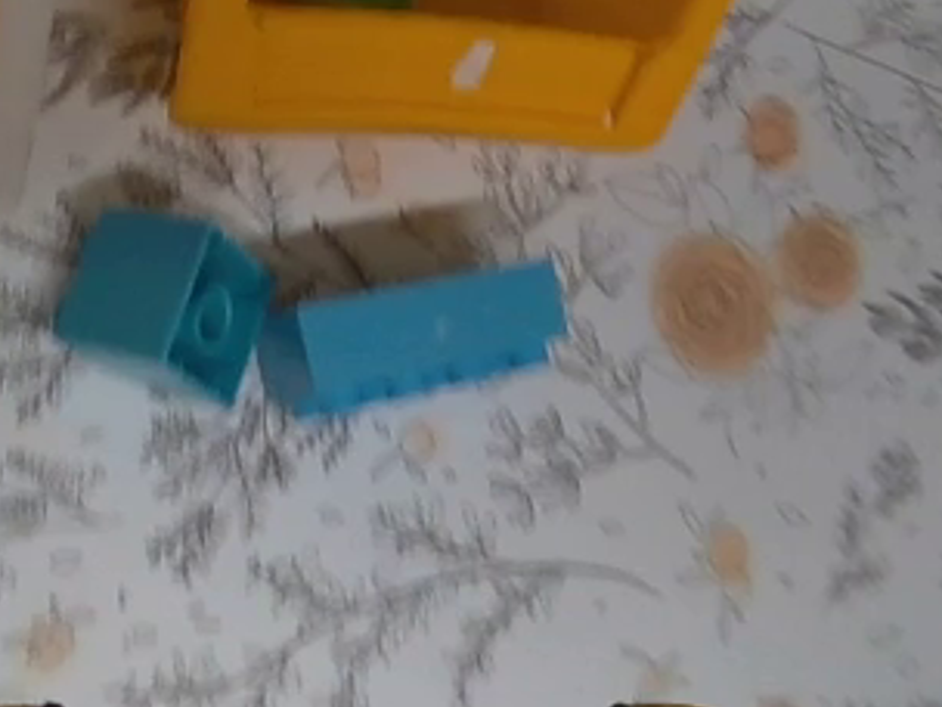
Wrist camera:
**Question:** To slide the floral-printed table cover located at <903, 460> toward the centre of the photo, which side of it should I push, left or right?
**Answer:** Right.

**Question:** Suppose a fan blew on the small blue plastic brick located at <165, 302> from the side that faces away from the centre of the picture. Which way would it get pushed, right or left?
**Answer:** Right.

